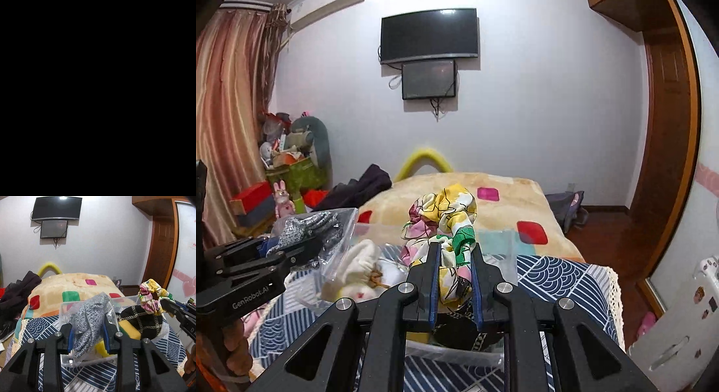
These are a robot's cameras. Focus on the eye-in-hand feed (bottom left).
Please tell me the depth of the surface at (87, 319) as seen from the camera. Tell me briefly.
9.0 cm from the camera.
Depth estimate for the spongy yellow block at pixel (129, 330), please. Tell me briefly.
Roughly 18.5 cm from the viewpoint.
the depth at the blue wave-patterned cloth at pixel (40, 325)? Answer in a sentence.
The depth is 22.7 cm.
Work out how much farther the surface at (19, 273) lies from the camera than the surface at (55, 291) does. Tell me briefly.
By about 56.9 cm.
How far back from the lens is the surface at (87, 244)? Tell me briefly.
Estimated at 136.2 cm.
